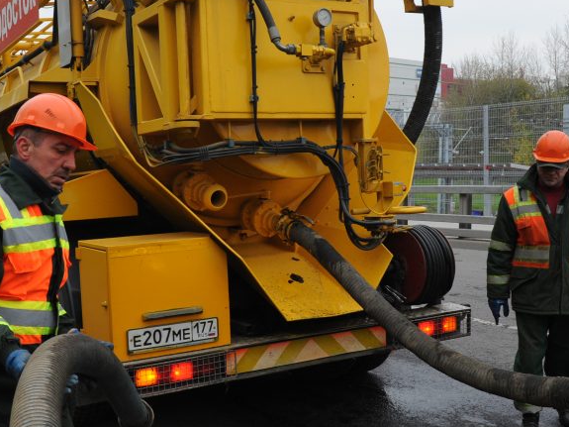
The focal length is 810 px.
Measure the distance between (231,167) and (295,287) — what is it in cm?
84

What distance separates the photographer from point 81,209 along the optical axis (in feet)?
17.1

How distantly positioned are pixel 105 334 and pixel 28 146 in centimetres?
178

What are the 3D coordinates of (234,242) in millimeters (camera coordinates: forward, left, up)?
(5254, 328, -187)

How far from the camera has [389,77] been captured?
5579 mm

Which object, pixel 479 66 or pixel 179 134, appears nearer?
pixel 179 134

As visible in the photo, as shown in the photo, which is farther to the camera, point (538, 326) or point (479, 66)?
point (479, 66)

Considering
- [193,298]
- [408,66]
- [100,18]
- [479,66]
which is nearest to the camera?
[193,298]

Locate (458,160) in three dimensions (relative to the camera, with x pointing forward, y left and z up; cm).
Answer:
(1662, -361, 111)

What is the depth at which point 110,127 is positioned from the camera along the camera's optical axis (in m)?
5.05

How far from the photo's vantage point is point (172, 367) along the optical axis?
441 centimetres

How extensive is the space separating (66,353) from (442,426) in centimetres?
308

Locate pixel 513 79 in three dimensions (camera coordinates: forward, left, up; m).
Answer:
(42.72, -12.18, 7.11)

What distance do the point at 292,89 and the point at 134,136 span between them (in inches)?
40.4

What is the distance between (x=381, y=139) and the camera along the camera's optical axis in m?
5.79

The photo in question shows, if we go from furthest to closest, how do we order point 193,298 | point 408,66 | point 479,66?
point 479,66
point 408,66
point 193,298

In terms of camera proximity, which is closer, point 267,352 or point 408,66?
point 267,352

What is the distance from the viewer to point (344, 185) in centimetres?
503

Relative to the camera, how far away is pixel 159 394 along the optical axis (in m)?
4.37

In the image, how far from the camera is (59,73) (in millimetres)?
5674

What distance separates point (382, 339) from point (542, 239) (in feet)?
3.79

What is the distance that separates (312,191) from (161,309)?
1471 mm

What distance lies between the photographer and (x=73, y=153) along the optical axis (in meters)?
2.93
